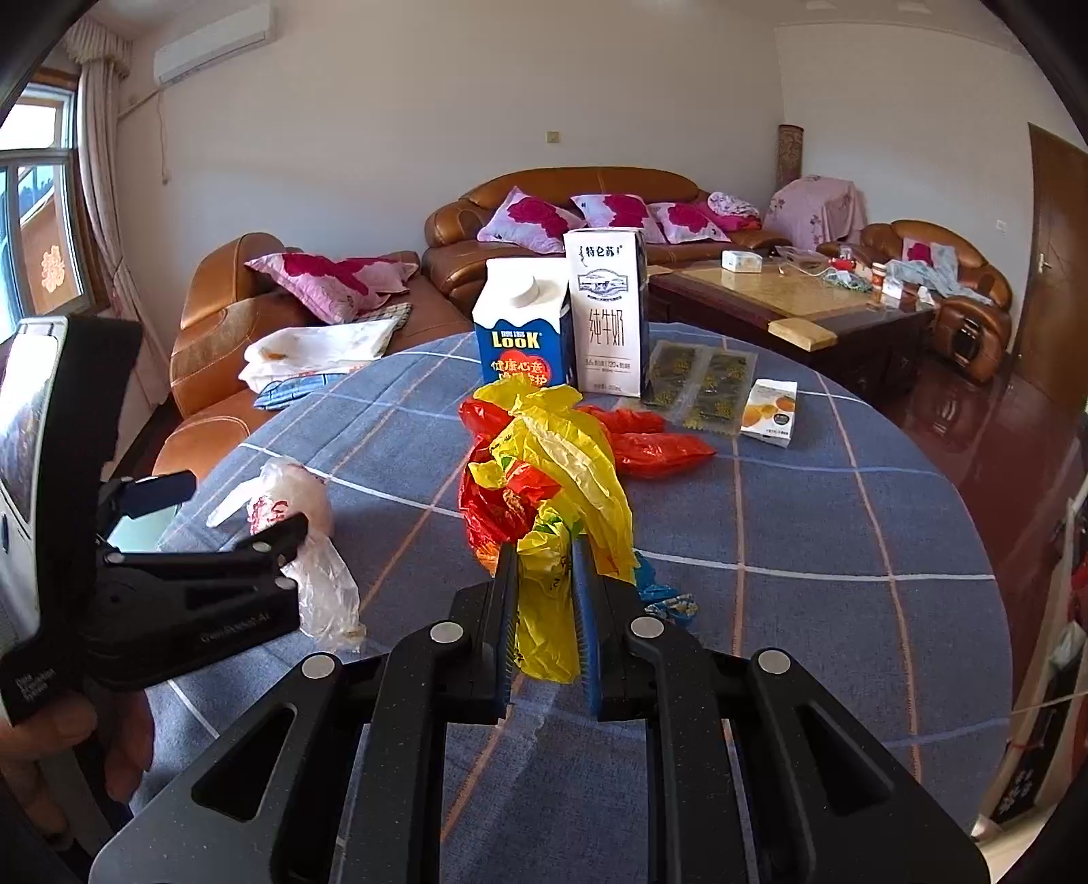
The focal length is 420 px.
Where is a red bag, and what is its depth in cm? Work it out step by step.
Location: (647, 455)
Edges: (663, 433), (663, 476)
Size in the image = 476 - 433 = 43 px
Actual size: about 2.5 cm
Distance = focal length * actual size / size in the image = 420 * 2.5 / 43 = 24.4 cm
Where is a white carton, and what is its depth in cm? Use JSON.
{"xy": [610, 283], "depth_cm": 28.3}
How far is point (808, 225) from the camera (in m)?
2.501
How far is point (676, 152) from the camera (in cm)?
256.4
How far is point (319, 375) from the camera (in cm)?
85.7
